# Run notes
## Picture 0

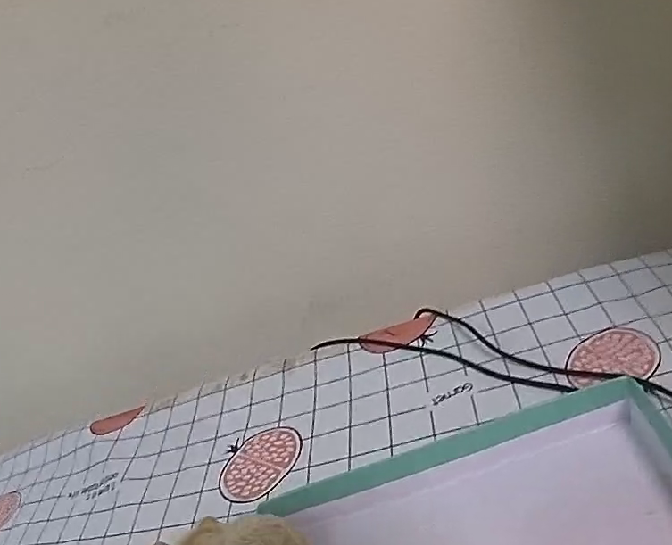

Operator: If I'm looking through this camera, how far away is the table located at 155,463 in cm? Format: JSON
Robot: {"answer_cm": 42.3}
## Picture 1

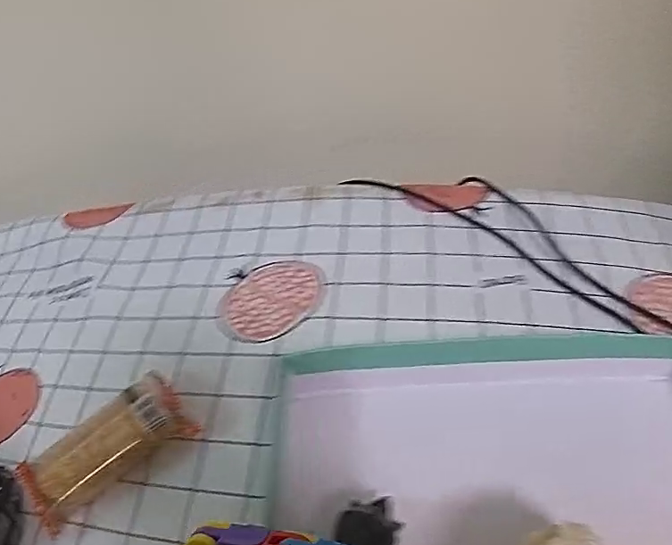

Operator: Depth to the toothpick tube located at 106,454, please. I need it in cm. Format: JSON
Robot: {"answer_cm": 24.5}
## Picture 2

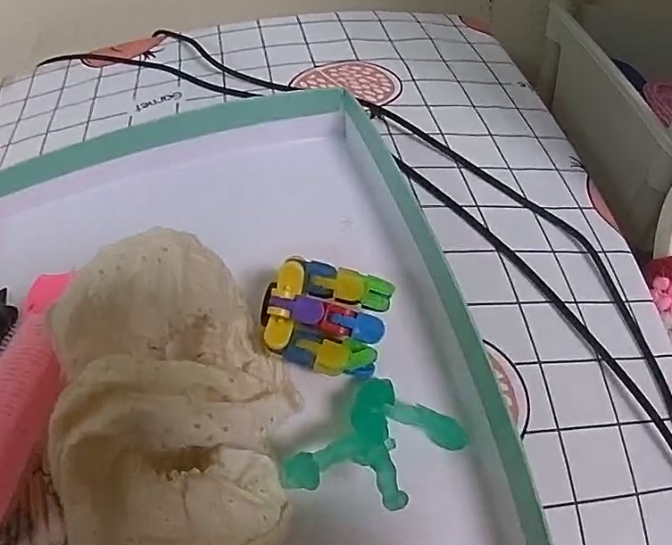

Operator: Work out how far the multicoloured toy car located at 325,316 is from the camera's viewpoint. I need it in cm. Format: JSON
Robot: {"answer_cm": 18.1}
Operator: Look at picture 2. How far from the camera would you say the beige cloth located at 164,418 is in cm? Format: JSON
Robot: {"answer_cm": 13.6}
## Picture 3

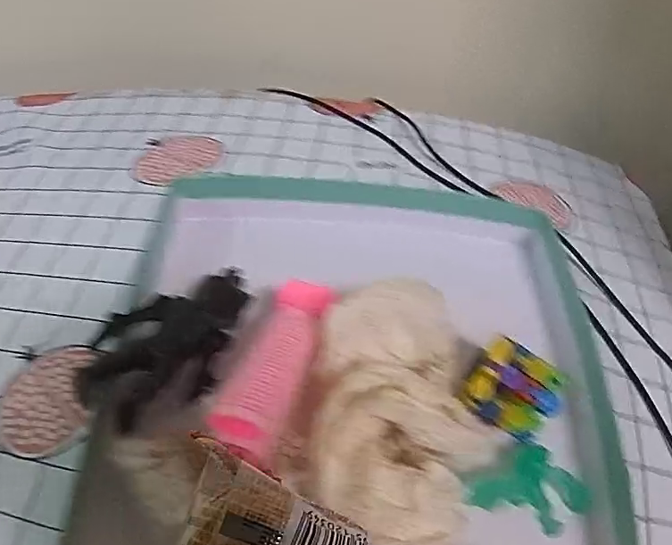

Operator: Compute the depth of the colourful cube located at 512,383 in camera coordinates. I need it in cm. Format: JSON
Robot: {"answer_cm": 22.8}
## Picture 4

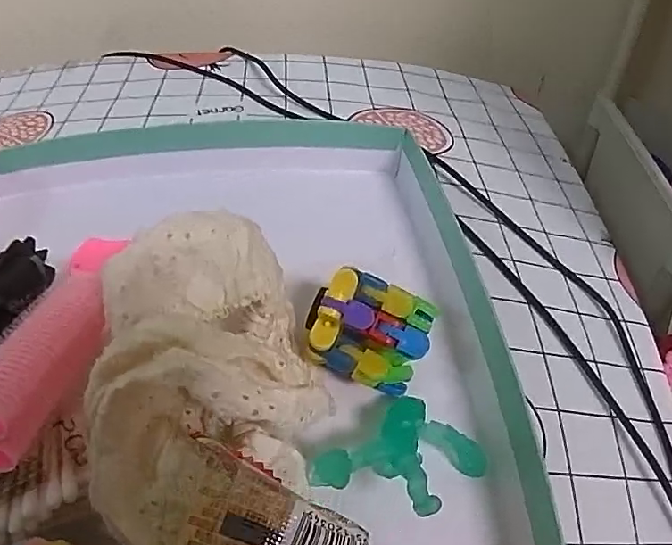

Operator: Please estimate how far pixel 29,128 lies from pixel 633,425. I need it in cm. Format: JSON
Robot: {"answer_cm": 39.2}
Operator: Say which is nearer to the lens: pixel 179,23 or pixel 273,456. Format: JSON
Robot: {"answer": "pixel 273,456"}
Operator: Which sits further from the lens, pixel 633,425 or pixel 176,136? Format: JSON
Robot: {"answer": "pixel 176,136"}
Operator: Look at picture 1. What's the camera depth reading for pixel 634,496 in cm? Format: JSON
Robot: {"answer_cm": 22.0}
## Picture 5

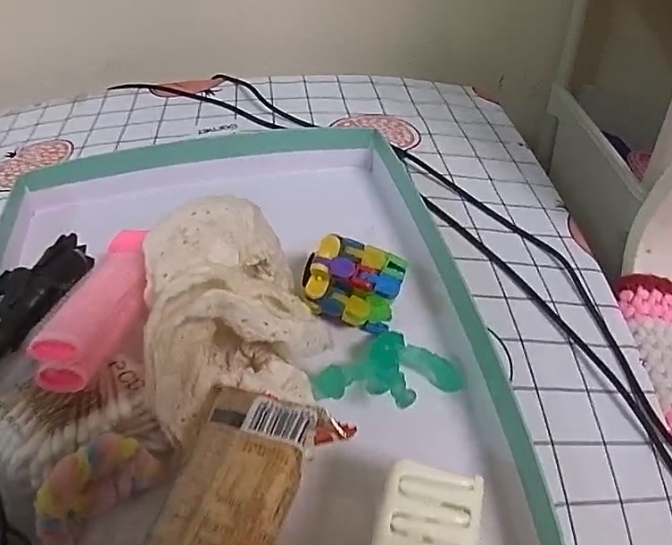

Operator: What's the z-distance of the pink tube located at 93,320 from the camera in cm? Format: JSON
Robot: {"answer_cm": 18.1}
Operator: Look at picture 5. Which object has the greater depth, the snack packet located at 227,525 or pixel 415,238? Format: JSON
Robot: {"answer": "pixel 415,238"}
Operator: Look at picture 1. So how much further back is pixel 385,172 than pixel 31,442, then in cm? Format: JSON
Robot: {"answer_cm": 18.2}
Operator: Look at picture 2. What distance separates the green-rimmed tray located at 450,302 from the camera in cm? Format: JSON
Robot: {"answer_cm": 20.0}
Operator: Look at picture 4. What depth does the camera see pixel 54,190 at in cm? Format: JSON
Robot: {"answer_cm": 27.1}
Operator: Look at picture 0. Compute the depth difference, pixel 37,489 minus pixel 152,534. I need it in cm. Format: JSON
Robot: {"answer_cm": 11.4}
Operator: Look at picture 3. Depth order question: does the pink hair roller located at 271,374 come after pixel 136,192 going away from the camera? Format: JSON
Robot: {"answer": false}
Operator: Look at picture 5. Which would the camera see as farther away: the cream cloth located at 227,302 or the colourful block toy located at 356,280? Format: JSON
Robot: {"answer": "colourful block toy"}
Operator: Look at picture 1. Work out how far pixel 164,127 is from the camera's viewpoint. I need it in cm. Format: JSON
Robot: {"answer_cm": 45.8}
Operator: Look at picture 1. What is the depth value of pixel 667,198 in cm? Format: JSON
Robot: {"answer_cm": 42.2}
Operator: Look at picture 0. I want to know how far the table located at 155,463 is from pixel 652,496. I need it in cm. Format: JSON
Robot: {"answer_cm": 37.6}
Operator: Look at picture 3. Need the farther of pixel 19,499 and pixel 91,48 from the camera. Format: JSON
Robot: {"answer": "pixel 91,48"}
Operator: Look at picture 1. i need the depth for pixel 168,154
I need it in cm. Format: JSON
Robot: {"answer_cm": 47.6}
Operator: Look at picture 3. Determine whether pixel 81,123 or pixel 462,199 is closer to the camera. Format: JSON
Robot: {"answer": "pixel 462,199"}
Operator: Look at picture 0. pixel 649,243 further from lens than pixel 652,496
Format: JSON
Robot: {"answer": true}
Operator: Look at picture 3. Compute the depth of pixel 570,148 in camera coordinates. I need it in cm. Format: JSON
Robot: {"answer_cm": 46.5}
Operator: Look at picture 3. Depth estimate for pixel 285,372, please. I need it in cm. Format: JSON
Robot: {"answer_cm": 19.9}
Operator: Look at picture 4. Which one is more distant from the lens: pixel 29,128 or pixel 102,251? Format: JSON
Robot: {"answer": "pixel 29,128"}
